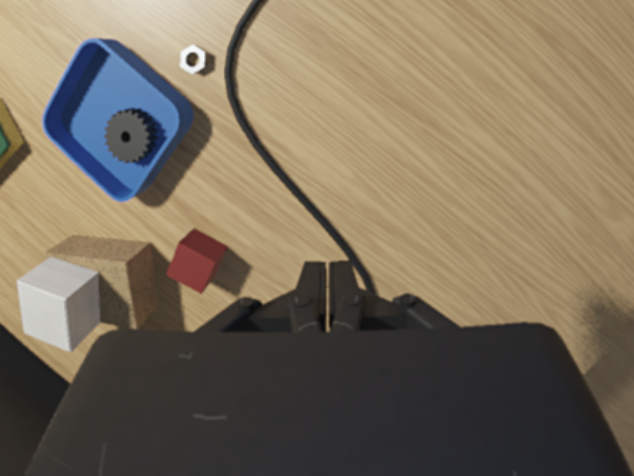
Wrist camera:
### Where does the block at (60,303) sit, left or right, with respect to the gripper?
left

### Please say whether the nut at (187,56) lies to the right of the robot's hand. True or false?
false

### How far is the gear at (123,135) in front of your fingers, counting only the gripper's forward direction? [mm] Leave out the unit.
219

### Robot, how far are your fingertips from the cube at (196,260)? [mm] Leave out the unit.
236

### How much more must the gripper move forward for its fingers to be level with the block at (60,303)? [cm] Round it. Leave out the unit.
12

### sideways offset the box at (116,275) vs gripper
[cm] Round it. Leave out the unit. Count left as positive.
18

